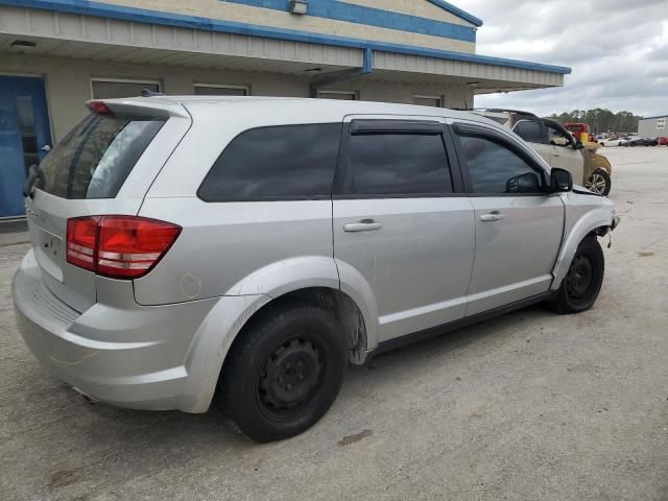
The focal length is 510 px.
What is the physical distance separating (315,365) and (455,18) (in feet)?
56.5

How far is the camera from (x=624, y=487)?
7.75ft

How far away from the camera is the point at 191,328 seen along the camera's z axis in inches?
90.4

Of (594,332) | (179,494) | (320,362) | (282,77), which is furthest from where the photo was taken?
(282,77)

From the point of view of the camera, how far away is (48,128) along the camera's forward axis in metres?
8.97

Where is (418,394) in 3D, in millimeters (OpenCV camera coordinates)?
(524, 895, 3203)

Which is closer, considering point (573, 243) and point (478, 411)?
point (478, 411)

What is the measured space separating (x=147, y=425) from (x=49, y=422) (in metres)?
0.55

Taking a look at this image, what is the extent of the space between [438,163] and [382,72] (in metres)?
9.09

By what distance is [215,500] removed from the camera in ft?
7.43

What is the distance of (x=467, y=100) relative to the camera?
51.2 feet

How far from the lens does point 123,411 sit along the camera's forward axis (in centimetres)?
298

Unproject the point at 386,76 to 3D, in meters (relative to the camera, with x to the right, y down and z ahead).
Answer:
(1.29, -4.24, 12.55)

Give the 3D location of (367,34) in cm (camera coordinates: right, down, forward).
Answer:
(97, -616, 1468)

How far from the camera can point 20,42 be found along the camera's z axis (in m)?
7.59

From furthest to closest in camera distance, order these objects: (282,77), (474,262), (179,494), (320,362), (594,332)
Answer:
(282,77), (594,332), (474,262), (320,362), (179,494)

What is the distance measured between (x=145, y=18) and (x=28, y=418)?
6.62m

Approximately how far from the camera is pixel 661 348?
152 inches

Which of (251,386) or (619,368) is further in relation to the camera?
(619,368)

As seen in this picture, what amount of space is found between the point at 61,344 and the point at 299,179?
1365 millimetres

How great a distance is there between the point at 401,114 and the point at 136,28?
621cm

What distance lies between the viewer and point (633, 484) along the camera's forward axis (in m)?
2.38

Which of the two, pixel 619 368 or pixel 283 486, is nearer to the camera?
pixel 283 486
